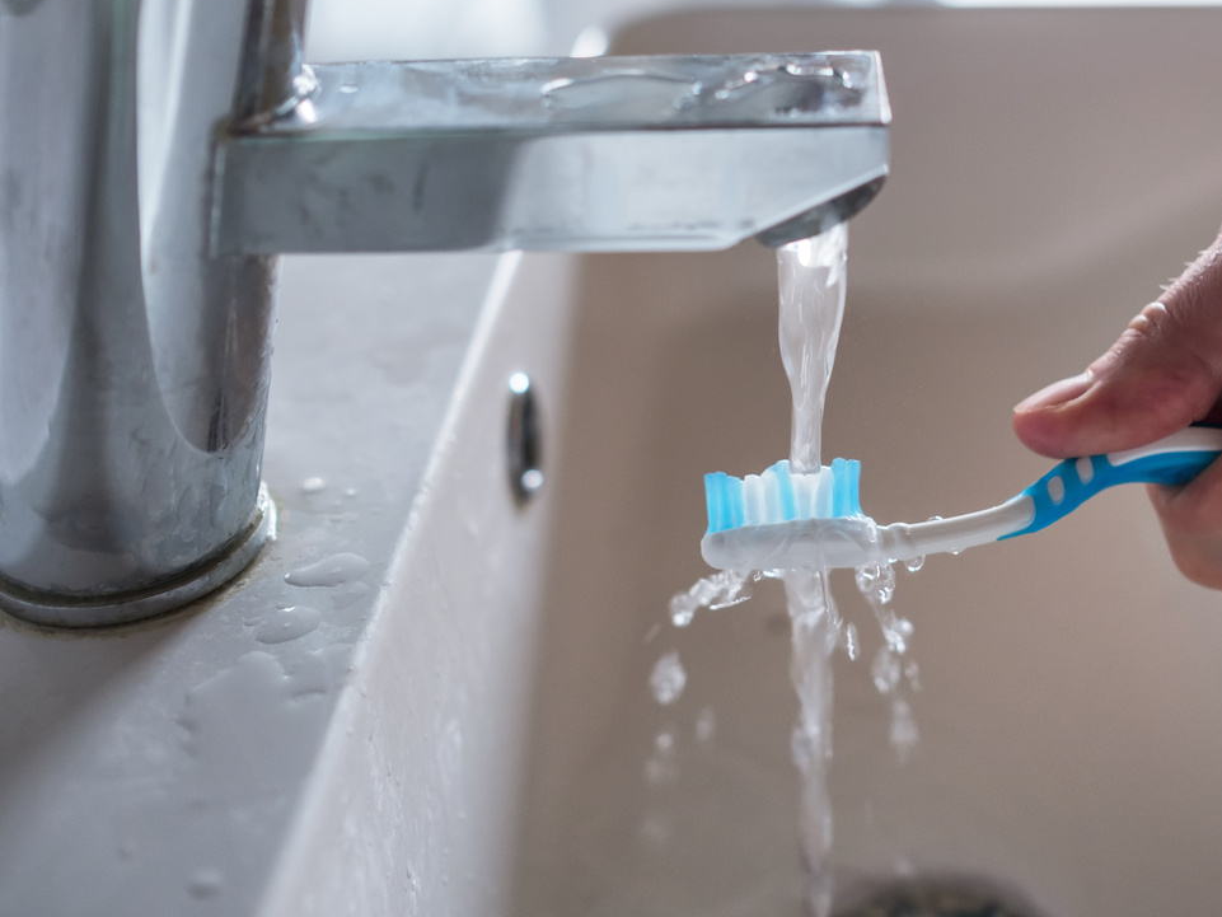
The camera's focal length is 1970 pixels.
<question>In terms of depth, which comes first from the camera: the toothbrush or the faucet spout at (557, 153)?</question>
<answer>The faucet spout.</answer>
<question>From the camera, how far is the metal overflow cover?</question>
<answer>Around 0.429 metres.</answer>
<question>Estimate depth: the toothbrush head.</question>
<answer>Around 0.353 metres.</answer>
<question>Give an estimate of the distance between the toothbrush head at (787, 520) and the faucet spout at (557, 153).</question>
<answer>Around 0.098 metres.</answer>
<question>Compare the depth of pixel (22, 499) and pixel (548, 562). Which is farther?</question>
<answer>Pixel (548, 562).</answer>
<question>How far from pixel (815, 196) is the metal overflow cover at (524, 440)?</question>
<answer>Around 0.166 metres.</answer>
